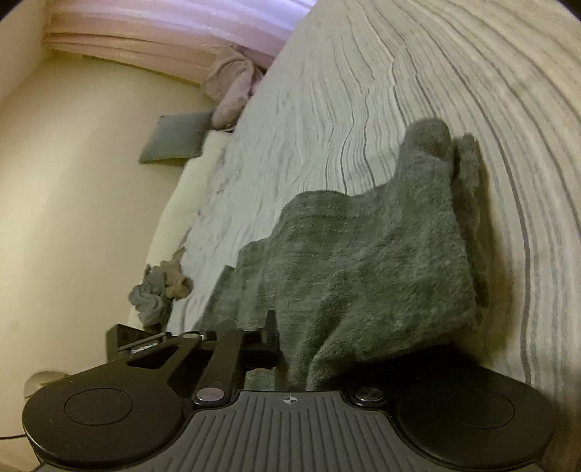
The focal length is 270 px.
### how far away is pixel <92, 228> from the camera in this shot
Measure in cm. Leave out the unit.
118.7

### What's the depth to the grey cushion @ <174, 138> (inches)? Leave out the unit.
51.2

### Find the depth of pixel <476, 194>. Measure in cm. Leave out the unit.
9.2

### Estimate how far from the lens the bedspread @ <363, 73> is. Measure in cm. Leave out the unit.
25.6

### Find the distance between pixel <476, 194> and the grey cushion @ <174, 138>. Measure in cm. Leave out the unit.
151.7

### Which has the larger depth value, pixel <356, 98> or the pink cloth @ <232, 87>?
pink cloth @ <232, 87>

